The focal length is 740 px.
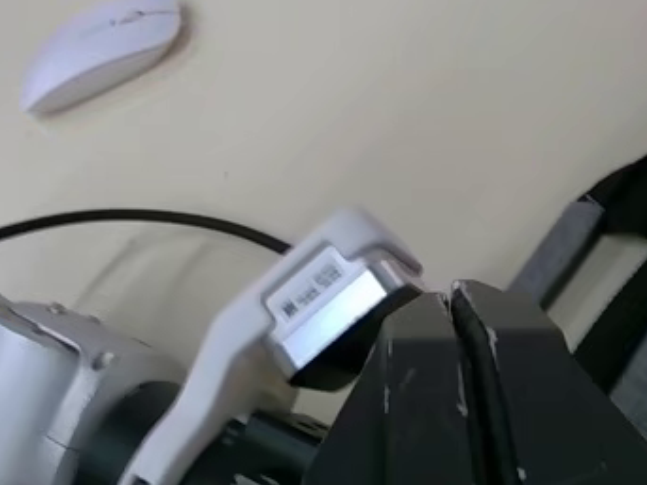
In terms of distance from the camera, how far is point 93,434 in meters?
0.203

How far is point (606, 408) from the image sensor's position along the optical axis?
2.62 inches

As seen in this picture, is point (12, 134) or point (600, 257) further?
point (12, 134)

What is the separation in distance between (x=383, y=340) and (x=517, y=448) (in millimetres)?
18

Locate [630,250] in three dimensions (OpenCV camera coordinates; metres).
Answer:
(0.103, 0.002, 0.244)

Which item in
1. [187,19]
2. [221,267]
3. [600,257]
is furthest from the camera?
[187,19]

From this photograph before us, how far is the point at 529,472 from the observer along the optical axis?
0.061 m

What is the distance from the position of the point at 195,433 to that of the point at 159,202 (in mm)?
197

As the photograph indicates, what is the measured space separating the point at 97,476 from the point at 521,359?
0.156 metres

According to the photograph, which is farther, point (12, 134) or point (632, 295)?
point (12, 134)

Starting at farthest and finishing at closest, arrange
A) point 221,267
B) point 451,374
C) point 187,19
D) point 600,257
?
point 187,19
point 221,267
point 600,257
point 451,374

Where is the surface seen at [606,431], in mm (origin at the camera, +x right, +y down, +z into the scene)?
(25, 17, 64)

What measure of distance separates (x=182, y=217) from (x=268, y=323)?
0.175 m

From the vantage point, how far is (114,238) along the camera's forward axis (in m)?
0.363

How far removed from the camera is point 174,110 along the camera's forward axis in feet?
1.301

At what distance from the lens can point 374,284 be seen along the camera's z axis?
17.4cm

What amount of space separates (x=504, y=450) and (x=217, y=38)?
38.0 centimetres

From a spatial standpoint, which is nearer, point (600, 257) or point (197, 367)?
point (197, 367)

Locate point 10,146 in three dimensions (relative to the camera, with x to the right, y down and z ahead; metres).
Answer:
(-0.178, -0.055, 0.444)

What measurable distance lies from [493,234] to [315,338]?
0.369ft

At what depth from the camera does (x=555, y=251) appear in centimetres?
24.5

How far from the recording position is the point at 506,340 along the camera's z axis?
7.5cm

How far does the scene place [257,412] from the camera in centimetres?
18.9
